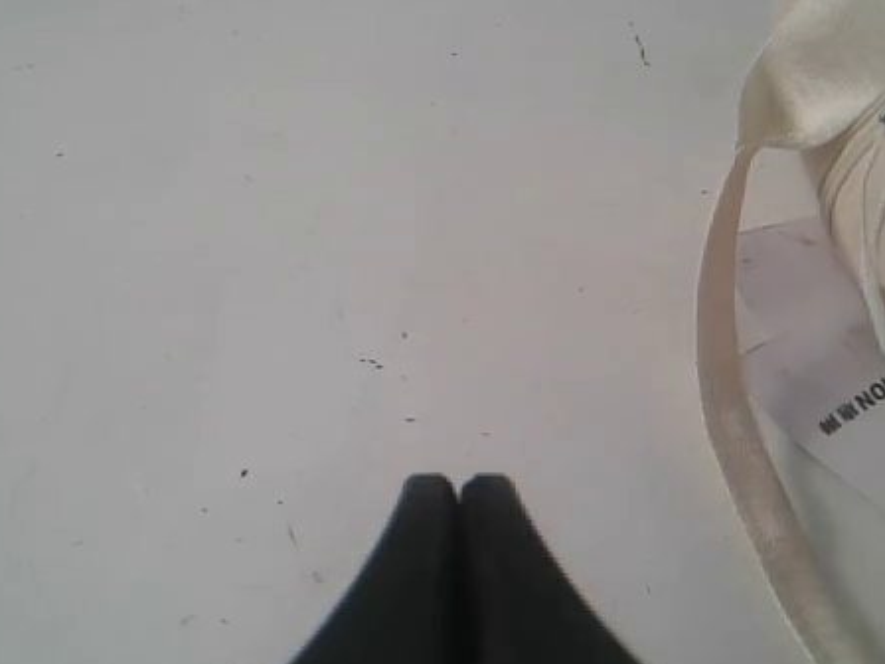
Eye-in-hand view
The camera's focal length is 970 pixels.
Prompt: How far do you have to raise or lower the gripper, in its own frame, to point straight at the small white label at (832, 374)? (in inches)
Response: 2.0 in down

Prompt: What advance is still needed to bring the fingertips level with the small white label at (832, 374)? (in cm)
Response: approximately 15.5 cm

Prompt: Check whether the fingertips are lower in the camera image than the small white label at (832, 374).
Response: yes

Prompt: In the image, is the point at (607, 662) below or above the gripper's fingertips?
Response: below

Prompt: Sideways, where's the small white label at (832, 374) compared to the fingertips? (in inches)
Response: 4.4 in to the right

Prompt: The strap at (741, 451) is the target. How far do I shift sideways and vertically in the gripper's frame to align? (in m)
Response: 0.080 m to the right, 0.064 m down

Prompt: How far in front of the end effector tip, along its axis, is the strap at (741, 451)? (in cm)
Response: approximately 13.3 cm

